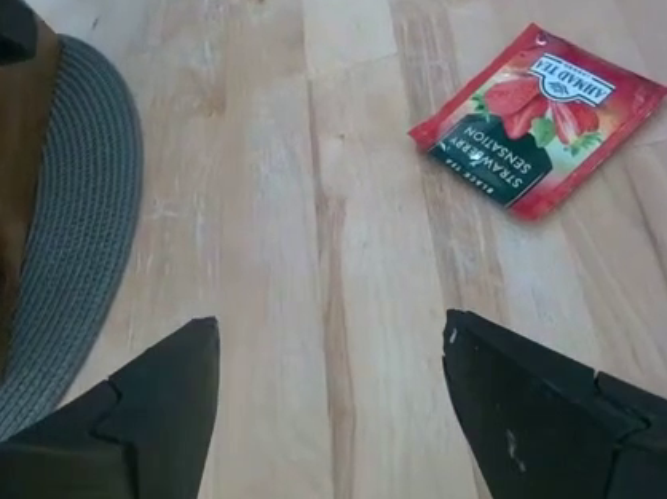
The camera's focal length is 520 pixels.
> gripper pushed 6 centimeters where it points... still short of the red tea sachet? Write 1 for yes and 0 for no.
1
> How far do the fingertips need to slide left or right to match up with the red tea sachet?
9.5 centimeters to the right
> Looking at the wrist camera feed, what's the up/down separation between the red tea sachet and the gripper's pointing line?
3.0 centimeters up
